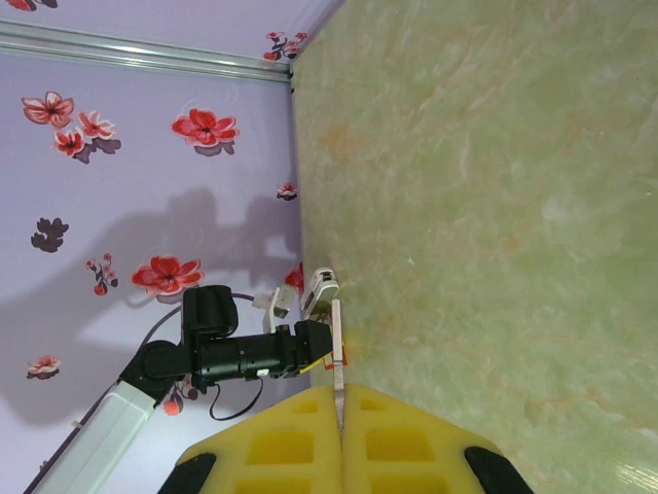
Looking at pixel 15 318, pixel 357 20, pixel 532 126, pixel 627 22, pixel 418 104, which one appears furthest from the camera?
pixel 15 318

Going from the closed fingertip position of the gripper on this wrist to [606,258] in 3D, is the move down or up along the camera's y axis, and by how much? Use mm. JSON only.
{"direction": "up", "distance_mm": 29}

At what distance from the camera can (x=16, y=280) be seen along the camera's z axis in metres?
0.615

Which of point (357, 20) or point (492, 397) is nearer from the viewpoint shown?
point (492, 397)

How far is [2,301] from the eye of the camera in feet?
1.993

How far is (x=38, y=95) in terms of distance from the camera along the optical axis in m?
0.626

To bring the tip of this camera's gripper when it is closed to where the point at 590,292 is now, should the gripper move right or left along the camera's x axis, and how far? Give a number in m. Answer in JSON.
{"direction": "right", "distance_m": 0.170}

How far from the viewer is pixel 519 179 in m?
0.307

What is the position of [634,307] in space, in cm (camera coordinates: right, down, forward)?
(18.3, 3.6, 24.0)

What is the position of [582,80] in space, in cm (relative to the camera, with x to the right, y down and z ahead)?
(16.4, -10.9, 25.9)

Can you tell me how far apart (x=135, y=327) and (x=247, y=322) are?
0.641ft

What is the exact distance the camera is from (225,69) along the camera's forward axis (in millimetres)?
734

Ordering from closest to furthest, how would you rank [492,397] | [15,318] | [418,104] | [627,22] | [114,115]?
[627,22]
[492,397]
[418,104]
[15,318]
[114,115]

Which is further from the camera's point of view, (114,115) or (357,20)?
(114,115)

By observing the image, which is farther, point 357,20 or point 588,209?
point 357,20

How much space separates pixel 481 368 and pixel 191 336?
0.350 metres

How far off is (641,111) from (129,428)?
54.8cm

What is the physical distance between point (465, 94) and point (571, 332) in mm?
214

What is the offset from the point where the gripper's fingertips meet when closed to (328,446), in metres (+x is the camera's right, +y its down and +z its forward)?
(-0.002, -0.004, -0.027)

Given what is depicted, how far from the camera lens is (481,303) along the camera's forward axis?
0.348 m

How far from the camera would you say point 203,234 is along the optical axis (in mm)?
736

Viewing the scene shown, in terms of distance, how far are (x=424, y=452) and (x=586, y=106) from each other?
0.273 meters

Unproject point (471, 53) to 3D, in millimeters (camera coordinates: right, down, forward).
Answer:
(120, -167, 342)

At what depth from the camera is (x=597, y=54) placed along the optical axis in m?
0.250

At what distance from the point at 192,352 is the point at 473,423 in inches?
13.29

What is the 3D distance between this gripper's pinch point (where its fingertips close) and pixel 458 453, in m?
0.036

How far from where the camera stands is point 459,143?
0.361 meters
